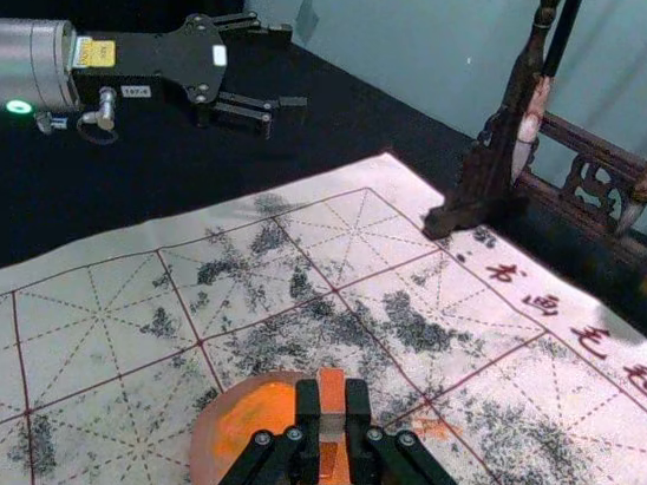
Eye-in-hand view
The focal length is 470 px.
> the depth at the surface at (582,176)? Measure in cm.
31
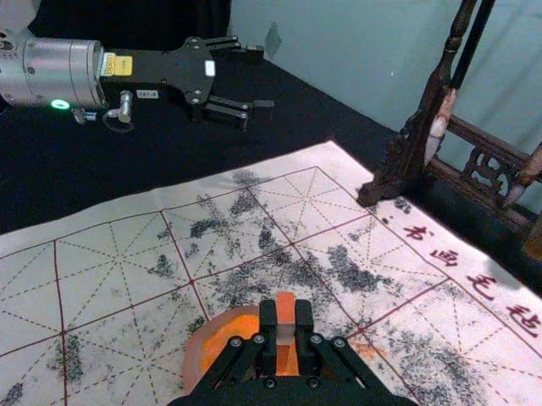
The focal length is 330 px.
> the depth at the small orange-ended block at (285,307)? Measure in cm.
15
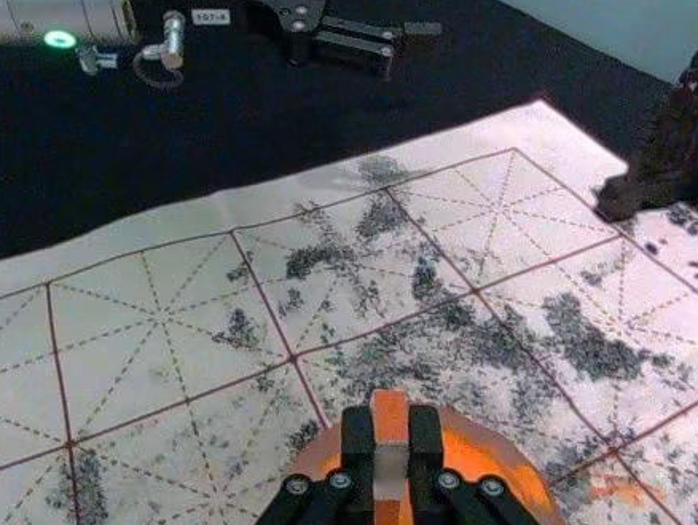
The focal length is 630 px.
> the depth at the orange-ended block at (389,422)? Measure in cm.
16
